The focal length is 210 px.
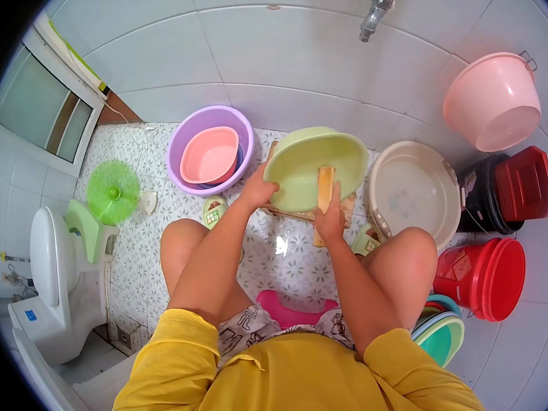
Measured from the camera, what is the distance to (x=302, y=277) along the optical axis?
0.777 m

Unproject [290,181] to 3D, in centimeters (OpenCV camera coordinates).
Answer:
(4.3, -6.5, 56.4)

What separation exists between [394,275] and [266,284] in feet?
1.849

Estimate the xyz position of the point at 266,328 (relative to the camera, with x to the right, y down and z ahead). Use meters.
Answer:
(-0.022, 0.265, 0.398)

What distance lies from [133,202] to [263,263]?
65.7cm

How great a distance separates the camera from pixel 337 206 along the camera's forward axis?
0.464 m

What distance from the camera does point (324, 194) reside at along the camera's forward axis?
523mm

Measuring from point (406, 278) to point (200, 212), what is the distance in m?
0.783

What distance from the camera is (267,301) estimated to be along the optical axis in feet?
2.272

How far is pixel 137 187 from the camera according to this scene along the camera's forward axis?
90.1 centimetres

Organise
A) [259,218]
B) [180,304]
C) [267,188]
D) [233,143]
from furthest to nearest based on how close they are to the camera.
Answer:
1. [259,218]
2. [233,143]
3. [267,188]
4. [180,304]

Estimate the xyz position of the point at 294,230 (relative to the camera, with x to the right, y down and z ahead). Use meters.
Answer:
(0.077, 0.098, 0.810)

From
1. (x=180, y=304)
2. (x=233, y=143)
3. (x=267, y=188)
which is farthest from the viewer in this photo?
(x=233, y=143)

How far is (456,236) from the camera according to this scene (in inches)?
29.44

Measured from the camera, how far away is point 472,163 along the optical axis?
564 mm

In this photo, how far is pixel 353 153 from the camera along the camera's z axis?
449 millimetres

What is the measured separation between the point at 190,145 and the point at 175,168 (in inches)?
4.14

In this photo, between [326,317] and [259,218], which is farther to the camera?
[259,218]

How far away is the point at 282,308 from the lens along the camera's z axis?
0.668m

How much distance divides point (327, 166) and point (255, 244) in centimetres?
42.5

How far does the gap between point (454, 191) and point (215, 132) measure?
0.974 meters

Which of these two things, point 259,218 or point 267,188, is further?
point 259,218
